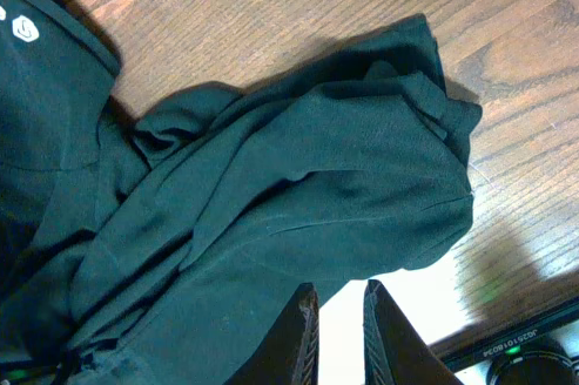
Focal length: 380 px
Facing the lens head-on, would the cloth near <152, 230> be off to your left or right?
Right.
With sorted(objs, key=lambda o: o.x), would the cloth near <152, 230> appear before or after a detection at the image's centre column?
Before.
